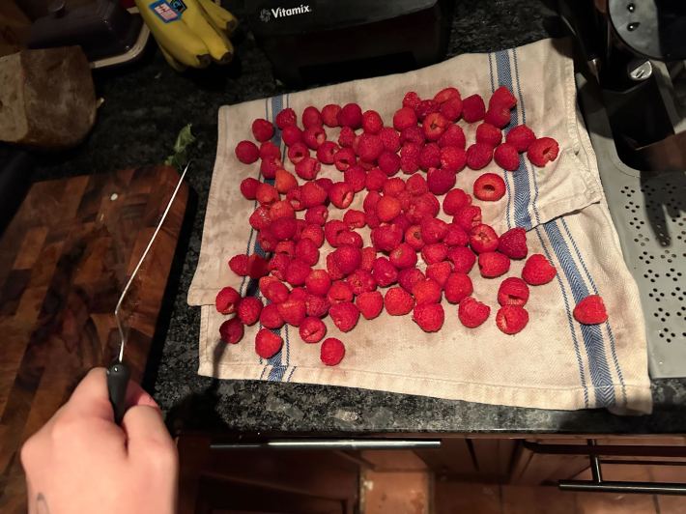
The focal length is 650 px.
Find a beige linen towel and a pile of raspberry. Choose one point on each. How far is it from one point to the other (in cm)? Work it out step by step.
Beige linen towel: at (525, 202), depth: about 56.0 cm
Pile of raspberry: at (386, 220), depth: about 58.5 cm
Difference in the image plane: about 11.9 cm
Depth difference = 58.5 - 56.0 = 2.5 cm
Straight-line distance = sqrt(difference in the image plane^2 + depth difference^2) = sqrt(11.9^2 + 2.5^2) = 12.2 cm
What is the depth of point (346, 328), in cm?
54.1
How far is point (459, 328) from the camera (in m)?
0.52
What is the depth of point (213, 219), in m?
0.65
